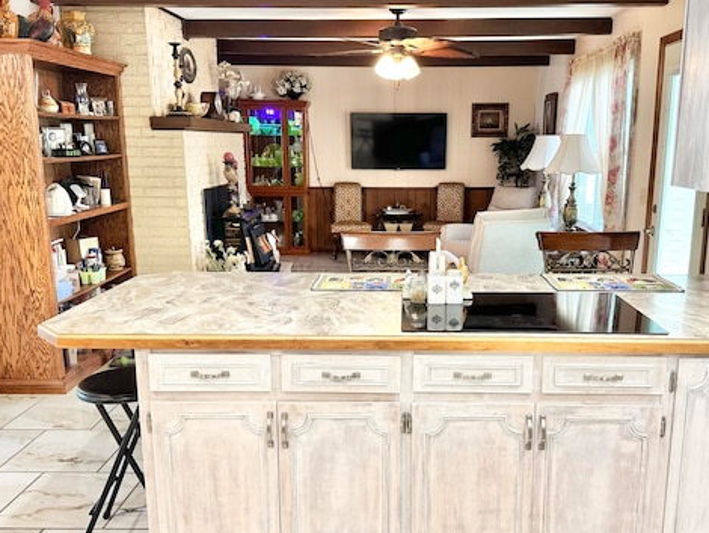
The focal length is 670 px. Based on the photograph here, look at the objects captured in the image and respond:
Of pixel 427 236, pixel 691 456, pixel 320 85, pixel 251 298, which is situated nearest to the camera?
pixel 691 456

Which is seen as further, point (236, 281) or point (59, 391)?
point (59, 391)

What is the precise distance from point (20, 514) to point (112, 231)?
276 centimetres

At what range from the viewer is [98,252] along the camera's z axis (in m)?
4.79

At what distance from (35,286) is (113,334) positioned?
2.33 m

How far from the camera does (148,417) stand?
6.74 ft

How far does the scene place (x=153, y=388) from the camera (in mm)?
2027

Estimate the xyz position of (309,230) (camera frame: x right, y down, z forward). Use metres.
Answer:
(-0.59, -0.48, 9.05)

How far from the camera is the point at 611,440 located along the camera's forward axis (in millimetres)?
1944

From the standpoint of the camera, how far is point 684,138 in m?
2.44

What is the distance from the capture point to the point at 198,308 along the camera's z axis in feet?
7.46

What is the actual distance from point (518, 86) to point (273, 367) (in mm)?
7659

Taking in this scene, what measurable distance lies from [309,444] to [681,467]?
3.67 ft

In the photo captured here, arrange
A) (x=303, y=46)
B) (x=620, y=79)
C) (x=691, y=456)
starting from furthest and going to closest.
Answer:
1. (x=303, y=46)
2. (x=620, y=79)
3. (x=691, y=456)

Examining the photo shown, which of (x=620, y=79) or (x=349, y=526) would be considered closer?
(x=349, y=526)

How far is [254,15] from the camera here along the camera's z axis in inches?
234

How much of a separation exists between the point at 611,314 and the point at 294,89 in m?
7.16

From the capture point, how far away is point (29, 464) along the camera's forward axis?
3207 mm

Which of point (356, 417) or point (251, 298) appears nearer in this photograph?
point (356, 417)

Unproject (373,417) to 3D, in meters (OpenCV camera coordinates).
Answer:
(0.06, 0.45, 1.99)

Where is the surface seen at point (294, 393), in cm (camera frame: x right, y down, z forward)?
(-17, 38, 199)

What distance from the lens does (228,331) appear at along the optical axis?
200 centimetres

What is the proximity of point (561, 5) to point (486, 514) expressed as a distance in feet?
12.2
